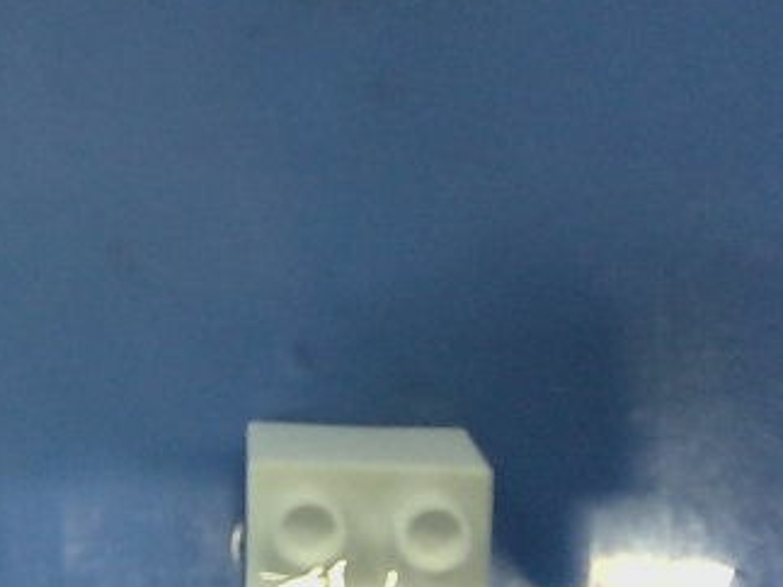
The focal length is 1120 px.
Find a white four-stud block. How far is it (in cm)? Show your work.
Position in the image: (369, 515)
Edge pixels: (249, 556), (489, 563)
Apparent size = sqrt((489 - 249)**2 + (563 - 556)**2) = 240 px
True size ~ 3.2 cm
Distance from the camera = focal length * true size / apparent size = 1120 * 3.2 / 240 = 14.9 cm
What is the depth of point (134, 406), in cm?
17.3
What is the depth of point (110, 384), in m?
0.17
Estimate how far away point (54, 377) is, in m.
0.17
